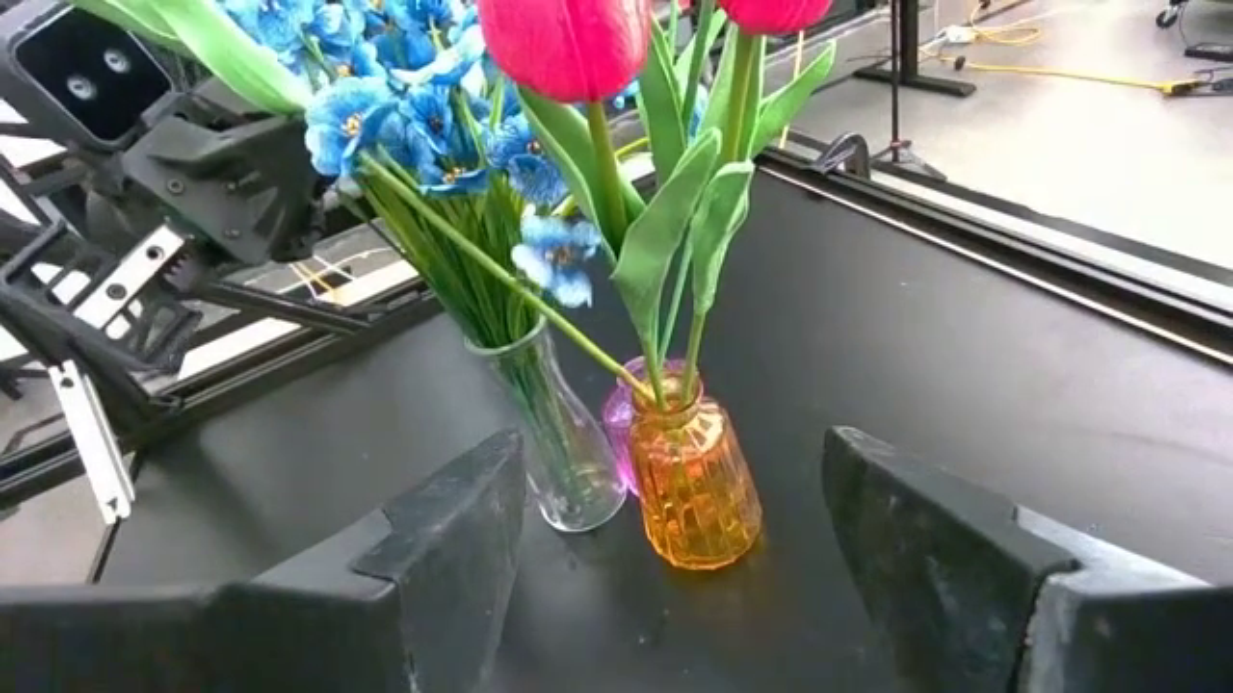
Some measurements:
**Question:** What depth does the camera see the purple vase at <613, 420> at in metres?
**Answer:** 0.367

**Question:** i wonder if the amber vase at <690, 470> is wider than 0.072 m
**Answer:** no

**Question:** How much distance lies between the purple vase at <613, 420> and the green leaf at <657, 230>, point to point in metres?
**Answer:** 0.170

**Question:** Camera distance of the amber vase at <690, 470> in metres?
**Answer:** 0.311

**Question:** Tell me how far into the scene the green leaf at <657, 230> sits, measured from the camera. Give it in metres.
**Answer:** 0.220

